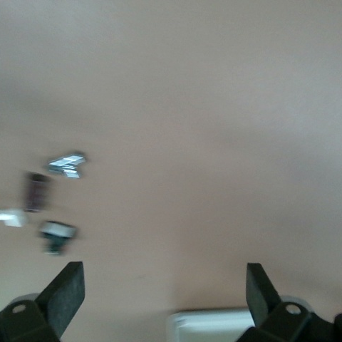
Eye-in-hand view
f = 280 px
Give an estimate of the distance between the point at 62,236 and the metal fitting at 66,164. Roughly is fine.
=> Somewhere around 0.13 m.
In terms of depth, which comes first from the camera: the point at 138,278 or the point at 164,28?
=> I'd say the point at 164,28.
Work out how far the metal fitting at 66,164 is from the camera's viewpoint. Roughly is fine.
=> The depth is 0.45 m.
Which is further into the scene, the point at 229,281 or the point at 202,94?
=> That would be the point at 229,281.
